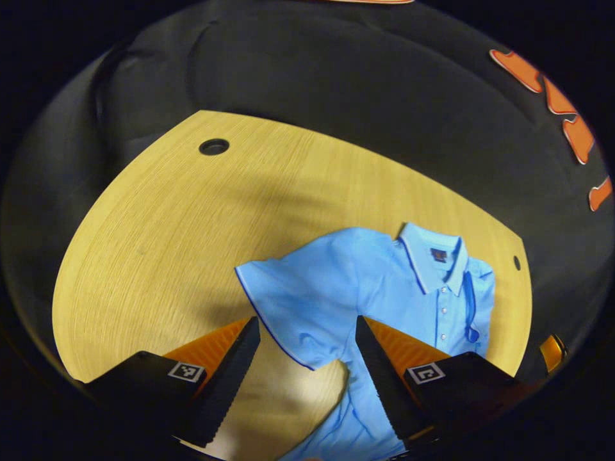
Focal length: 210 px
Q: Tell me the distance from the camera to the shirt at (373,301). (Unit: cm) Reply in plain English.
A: Its depth is about 22.9 cm.
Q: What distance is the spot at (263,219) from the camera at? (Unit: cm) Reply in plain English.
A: I'd say 26.2 cm.
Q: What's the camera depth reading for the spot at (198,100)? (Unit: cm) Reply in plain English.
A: Around 34.8 cm.
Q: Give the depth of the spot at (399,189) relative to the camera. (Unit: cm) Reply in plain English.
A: Roughly 36.1 cm from the viewpoint.
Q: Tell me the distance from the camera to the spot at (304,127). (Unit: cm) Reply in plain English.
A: Its depth is about 39.3 cm.
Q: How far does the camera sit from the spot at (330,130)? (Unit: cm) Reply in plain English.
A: 38.4 cm.
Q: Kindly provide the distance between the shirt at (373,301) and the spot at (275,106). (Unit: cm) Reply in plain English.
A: 43.9 cm
